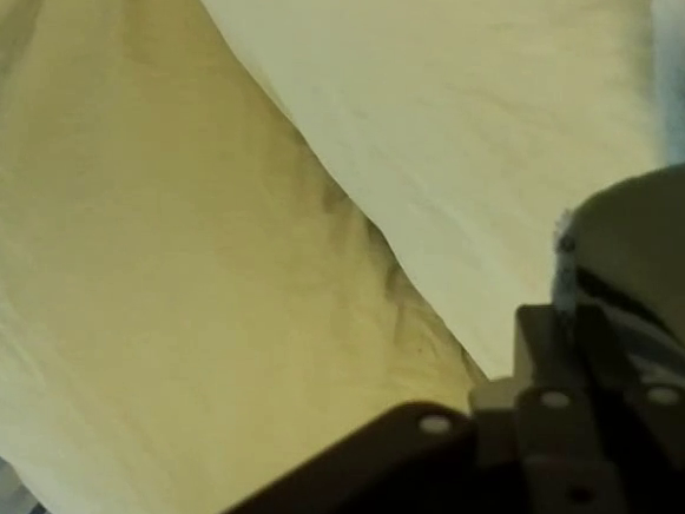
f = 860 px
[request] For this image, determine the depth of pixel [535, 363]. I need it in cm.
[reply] 14.3 cm
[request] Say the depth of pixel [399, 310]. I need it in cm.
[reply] 45.2 cm
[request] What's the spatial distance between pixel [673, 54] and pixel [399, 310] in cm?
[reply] 25.5 cm
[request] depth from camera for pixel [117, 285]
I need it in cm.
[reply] 49.2 cm
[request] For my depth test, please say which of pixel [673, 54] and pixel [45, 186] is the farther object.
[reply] Pixel [45, 186]
